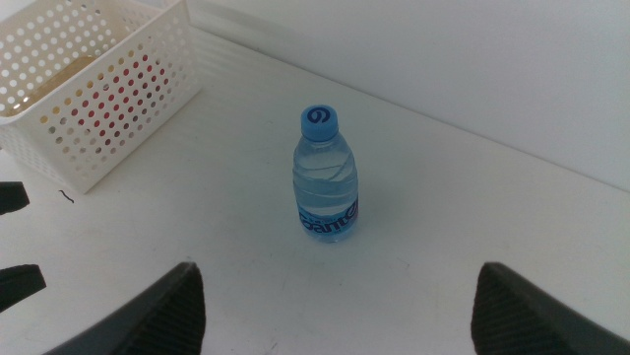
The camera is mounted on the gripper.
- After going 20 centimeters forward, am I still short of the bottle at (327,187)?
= yep
